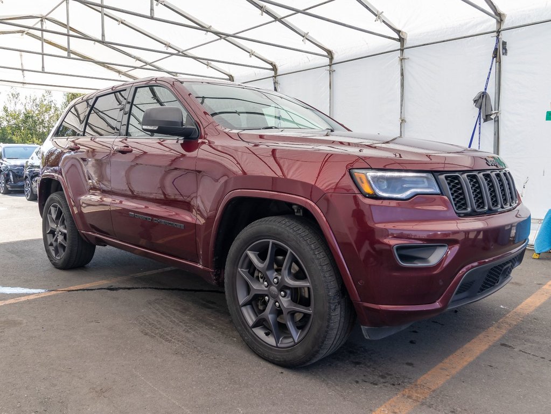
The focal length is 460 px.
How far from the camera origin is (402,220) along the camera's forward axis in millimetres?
2133

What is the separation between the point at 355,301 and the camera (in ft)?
7.35

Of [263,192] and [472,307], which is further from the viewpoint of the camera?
[472,307]

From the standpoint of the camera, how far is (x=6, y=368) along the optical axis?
2521mm

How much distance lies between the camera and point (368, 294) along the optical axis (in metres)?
2.19

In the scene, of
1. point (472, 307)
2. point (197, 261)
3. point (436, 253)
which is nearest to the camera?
point (436, 253)

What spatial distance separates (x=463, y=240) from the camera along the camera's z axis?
218 centimetres

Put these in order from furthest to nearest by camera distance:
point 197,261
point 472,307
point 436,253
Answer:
point 472,307
point 197,261
point 436,253

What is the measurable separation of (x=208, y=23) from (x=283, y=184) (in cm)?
1024

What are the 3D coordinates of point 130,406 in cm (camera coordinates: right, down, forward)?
(-69, 94, 217)

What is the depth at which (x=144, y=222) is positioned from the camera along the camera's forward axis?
3.33 m

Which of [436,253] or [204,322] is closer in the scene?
[436,253]

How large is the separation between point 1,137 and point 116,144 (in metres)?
40.5

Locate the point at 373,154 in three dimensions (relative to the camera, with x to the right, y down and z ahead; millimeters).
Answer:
(484, -259, 2275)

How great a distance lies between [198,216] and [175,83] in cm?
110

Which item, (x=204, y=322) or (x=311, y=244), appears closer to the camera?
(x=311, y=244)

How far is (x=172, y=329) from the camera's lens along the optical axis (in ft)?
10.2

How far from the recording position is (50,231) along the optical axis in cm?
470

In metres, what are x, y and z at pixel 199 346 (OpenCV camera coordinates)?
(-0.46, 0.85, 2.82)

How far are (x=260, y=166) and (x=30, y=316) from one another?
2123mm

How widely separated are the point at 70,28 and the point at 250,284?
13.9 m

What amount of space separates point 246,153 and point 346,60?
929cm

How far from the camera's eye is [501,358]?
2.72 metres
